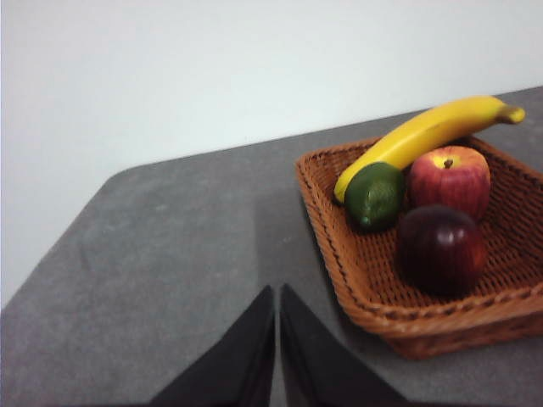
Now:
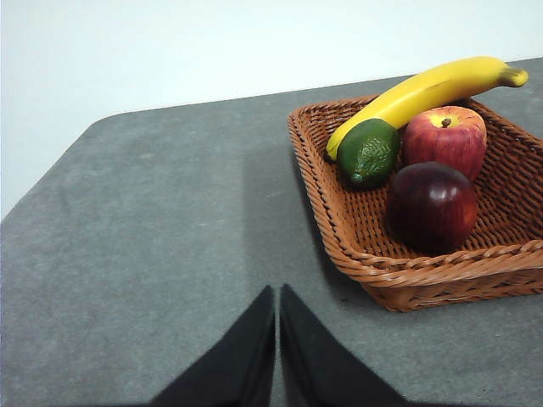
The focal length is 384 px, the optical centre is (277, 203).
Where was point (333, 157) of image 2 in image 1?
[341, 200]
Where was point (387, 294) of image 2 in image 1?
[403, 342]
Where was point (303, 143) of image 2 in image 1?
[310, 190]
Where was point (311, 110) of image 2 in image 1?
[317, 155]
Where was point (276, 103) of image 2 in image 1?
[283, 147]
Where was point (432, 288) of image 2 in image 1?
[447, 336]
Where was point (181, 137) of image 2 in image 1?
[193, 187]
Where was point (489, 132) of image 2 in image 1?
[492, 169]
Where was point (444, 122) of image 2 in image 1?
[446, 163]
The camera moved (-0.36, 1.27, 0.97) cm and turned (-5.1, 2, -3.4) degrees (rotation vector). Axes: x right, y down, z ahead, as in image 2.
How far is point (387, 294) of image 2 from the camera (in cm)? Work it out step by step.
In image 1: (403, 342)
Lens distortion: small
Corrected for the turn = (403, 342) rotated by (5.1, -2, 3.4) degrees = (378, 310)
Parallax in y = 310 - 294 = 16 px
Pixels from centre = 310 - 203 = 107 px
Depth = (focal length * move down - pixels from centre * move ahead) / parallax = (384 * 1.27 - 107 * 0.97) / 16 = (487.68 - 103.79) / 16 = 383.89 / 16 = 24.0 cm
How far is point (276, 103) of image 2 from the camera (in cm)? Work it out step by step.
In image 1: (283, 147)
Lens distortion: small
Corrected for the turn = (283, 147) rotated by (5.1, -2, 3.4) degrees = (274, 112)
Parallax in y = 112 - 103 = 9 px, too small to triangulate
Estimated depth: about 66.3 cm
